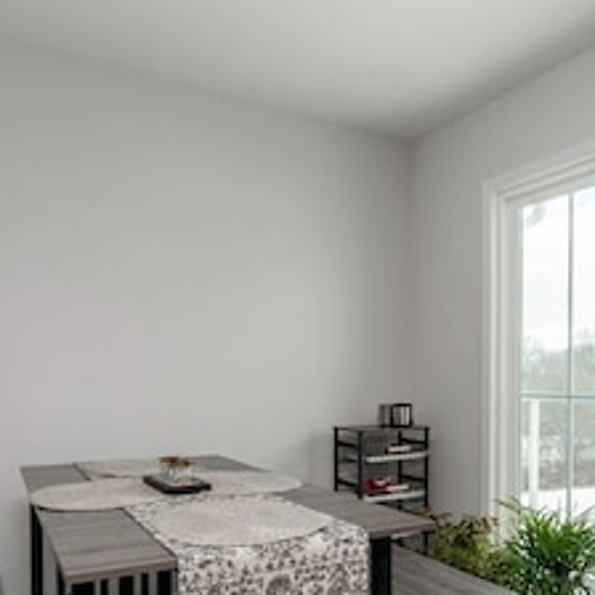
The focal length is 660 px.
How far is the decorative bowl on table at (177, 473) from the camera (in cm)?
204.3
